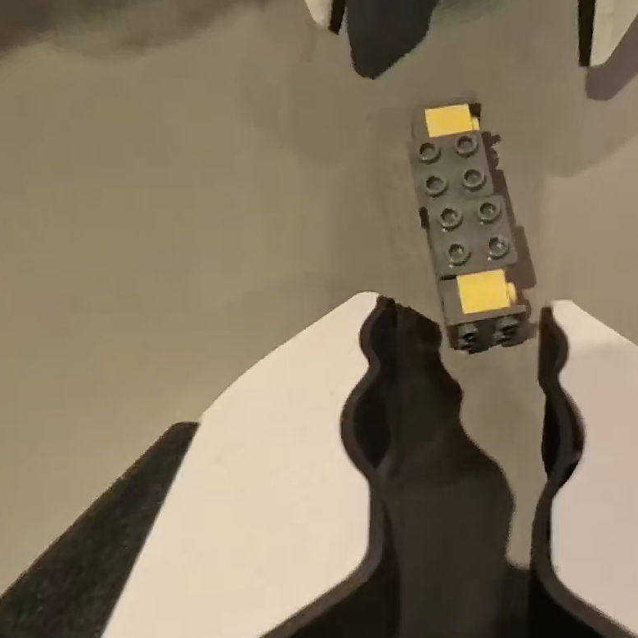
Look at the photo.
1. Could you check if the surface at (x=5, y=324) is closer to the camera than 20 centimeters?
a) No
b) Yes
b) Yes
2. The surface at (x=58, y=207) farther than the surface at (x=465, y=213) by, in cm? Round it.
4 centimeters
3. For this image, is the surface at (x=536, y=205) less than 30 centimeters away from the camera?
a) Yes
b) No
a) Yes
